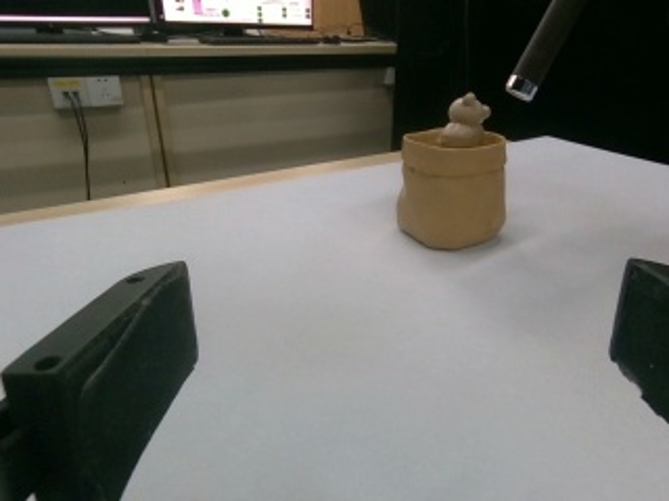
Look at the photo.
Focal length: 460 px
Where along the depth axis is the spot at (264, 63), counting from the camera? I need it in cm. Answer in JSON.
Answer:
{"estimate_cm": 145.2}
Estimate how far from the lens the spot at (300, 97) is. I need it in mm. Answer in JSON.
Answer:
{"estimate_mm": 1581}
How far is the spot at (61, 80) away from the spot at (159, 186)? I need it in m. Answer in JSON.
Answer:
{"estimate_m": 0.391}
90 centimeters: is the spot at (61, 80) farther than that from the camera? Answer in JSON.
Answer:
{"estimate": true}
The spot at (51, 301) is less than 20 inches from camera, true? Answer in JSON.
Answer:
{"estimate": true}
